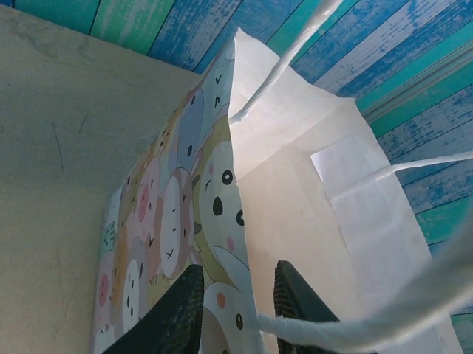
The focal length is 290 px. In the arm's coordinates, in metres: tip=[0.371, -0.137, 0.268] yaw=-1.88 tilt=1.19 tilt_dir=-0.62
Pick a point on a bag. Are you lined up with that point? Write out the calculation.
Bag: at (174, 214)
Going straight down, the gripper lands at: (239, 277)
Error right in the image ≈ -0.007 m
Error up in the image ≈ 0.041 m
Image right, in the arm's axes = (cos(yaw), sin(yaw)) = (cos(-1.88), sin(-1.88)) = (-0.304, -0.953)
Image up, in the arm's axes = (-sin(yaw), cos(yaw)) = (0.953, -0.304)
Move = error right · image right + error up · image up = -0.007 · (-0.304, -0.953) + 0.041 · (0.953, -0.304) = (0.041, -0.006) m
Target = tip + move = (0.371, -0.137) + (0.041, -0.006) = (0.412, -0.143) m
Length of the move = √(0.041² + (-0.006)²) = 0.041 m
Lined up (within 0.02 m)? 0.041 ≥ 0.02, so no
